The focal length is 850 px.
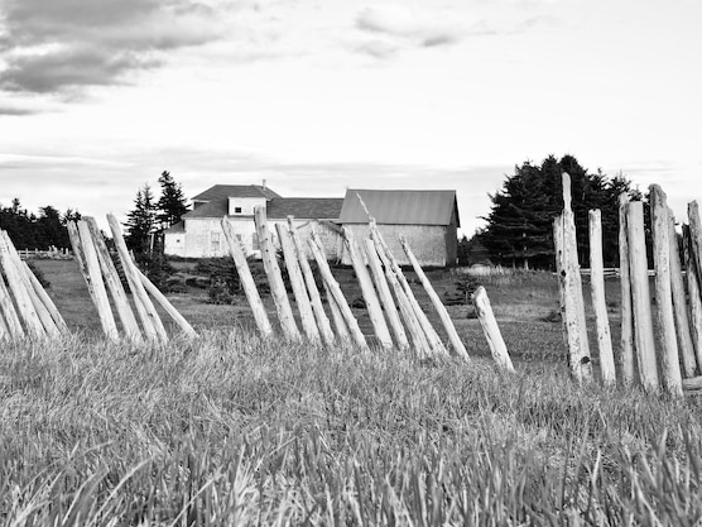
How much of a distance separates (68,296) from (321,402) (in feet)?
56.5

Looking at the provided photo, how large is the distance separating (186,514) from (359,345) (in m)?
5.49

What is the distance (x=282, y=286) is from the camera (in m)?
8.24

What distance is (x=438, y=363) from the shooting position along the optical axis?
684 centimetres

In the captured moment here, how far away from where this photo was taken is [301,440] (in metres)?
3.23

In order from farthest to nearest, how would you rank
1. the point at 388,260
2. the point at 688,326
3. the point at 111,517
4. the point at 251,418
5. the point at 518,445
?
the point at 388,260 > the point at 688,326 > the point at 251,418 > the point at 518,445 > the point at 111,517

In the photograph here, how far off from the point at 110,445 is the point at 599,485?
5.77 ft

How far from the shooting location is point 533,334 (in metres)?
14.1

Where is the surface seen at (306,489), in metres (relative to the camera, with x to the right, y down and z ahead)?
(-0.13, 0.64, 2.38)

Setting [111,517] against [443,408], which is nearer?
[111,517]

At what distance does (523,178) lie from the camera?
1543 inches

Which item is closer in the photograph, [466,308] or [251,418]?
[251,418]

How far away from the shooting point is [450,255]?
4521cm

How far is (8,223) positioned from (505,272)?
1975 inches

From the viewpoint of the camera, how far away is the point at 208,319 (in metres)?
15.3

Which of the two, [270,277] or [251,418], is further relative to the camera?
[270,277]

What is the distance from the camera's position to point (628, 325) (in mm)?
6739

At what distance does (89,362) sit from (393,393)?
216 cm

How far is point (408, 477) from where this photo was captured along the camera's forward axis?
2.47 metres

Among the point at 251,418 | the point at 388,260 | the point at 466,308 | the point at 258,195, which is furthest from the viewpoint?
the point at 258,195

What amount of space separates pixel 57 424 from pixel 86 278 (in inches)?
187

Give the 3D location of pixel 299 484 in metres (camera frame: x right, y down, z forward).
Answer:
(-0.16, 0.70, 2.67)

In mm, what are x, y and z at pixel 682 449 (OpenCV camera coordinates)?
(1493, 836, 3820)
